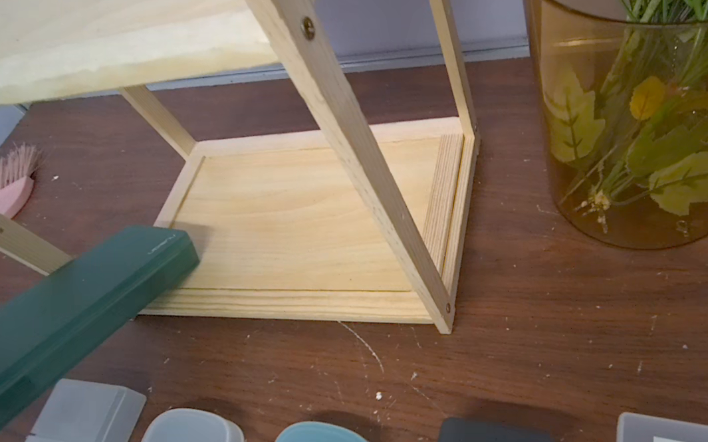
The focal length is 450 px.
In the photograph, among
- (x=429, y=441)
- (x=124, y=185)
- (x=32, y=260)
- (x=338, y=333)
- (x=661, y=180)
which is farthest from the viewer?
(x=124, y=185)

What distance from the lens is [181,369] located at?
0.401m

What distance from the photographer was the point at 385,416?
298 mm

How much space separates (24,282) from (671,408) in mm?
643

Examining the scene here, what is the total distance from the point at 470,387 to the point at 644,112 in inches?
7.29

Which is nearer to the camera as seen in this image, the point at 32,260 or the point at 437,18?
the point at 437,18

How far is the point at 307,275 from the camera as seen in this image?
0.376 meters

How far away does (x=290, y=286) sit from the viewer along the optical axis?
1.233 feet

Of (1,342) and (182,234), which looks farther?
(182,234)

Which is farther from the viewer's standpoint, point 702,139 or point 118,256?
point 118,256

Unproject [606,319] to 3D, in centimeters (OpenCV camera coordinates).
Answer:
(17.0, 6.1, 27.1)

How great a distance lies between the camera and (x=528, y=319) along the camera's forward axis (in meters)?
0.294

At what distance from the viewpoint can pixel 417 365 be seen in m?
0.309

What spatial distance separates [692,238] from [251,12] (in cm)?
29.2

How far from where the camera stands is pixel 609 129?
0.228m

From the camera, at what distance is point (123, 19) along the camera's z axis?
0.682 ft

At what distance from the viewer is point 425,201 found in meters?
0.370

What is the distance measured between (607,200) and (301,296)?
9.24 inches

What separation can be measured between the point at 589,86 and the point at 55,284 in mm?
406

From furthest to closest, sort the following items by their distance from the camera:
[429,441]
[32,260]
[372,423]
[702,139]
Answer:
[32,260]
[372,423]
[429,441]
[702,139]

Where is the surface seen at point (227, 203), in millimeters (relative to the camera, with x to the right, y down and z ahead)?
(-116, -12, 468)

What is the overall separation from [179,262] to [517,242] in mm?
287

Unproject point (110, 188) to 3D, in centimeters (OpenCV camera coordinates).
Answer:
(-28.4, -3.0, 61.5)
